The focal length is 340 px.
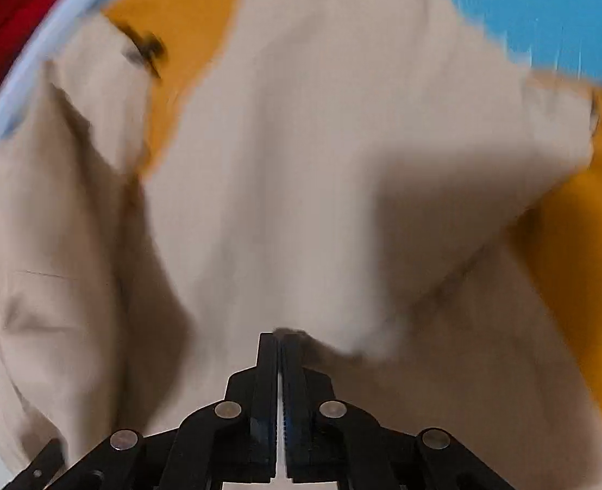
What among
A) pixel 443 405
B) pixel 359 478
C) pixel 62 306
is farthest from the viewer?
pixel 62 306

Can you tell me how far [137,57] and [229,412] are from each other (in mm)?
190

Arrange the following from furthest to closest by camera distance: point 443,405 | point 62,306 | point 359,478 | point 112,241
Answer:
point 112,241
point 62,306
point 443,405
point 359,478

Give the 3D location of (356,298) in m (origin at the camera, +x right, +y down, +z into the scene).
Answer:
(0.020, 0.019, 0.116)

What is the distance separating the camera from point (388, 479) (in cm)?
5.5

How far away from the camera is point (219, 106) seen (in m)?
0.138

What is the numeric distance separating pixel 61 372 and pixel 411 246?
0.543 feet

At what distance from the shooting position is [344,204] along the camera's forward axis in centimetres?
11.9

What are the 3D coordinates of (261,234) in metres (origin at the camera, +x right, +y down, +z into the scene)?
(-0.015, -0.004, 0.130)

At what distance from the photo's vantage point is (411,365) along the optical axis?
0.108 metres

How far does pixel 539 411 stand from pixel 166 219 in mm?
172

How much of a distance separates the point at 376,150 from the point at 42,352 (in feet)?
0.582

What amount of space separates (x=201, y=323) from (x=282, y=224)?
5.5 cm

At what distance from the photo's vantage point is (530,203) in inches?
3.75

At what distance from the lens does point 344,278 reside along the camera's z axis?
118 mm

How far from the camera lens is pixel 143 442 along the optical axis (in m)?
0.064

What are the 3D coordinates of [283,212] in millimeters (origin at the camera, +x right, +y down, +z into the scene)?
(-6, -12, 128)

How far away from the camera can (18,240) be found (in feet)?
0.434

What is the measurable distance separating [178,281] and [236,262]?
0.031 m

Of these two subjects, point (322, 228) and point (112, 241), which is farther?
point (112, 241)

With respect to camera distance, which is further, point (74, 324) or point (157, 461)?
point (74, 324)

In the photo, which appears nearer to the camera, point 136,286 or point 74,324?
point 74,324

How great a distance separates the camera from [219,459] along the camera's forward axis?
67mm
